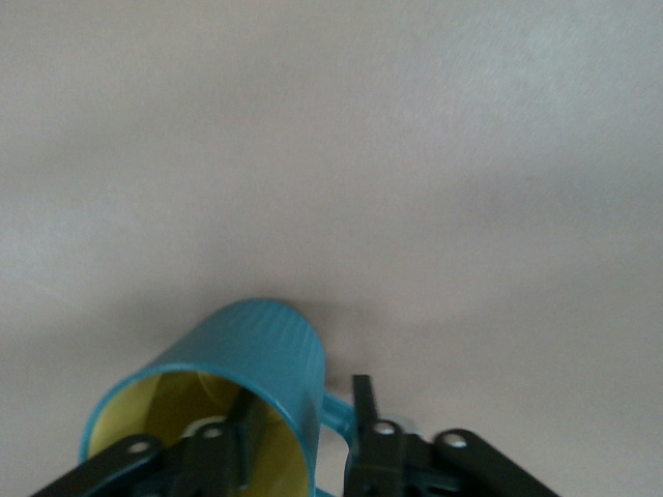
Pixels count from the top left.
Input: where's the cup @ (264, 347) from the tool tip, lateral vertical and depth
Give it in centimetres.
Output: 1.6 cm to the left, 2.3 cm up and 0.5 cm back.
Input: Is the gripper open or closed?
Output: Open, with its fingers apart
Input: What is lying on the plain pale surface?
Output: A blue cup with a yellow inside is lying on the pale surface.
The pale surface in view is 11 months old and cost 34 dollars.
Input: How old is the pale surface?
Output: 11 months
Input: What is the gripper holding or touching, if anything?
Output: It seems to be around the side of the blue cup, with one finger in its mouth and the other outside by the handle.
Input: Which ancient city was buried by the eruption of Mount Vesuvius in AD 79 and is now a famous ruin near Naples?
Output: Pompeii
